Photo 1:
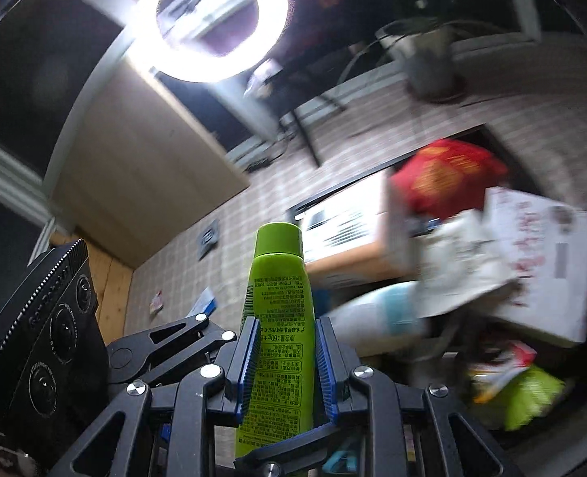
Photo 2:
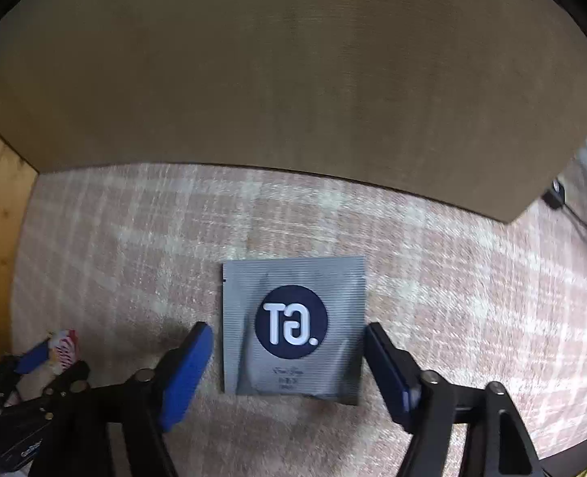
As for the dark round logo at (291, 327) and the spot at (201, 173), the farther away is the spot at (201, 173).
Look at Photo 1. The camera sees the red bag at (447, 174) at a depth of 0.203 m.
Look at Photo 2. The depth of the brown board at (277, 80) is 0.082 m.
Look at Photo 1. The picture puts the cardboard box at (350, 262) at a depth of 0.190 m.
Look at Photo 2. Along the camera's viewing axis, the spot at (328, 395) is 0.114 m out.
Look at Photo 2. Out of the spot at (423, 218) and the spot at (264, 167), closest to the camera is the spot at (423, 218).
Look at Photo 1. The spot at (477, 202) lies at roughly 0.194 m from the camera.
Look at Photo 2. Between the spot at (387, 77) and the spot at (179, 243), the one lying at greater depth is the spot at (179, 243).
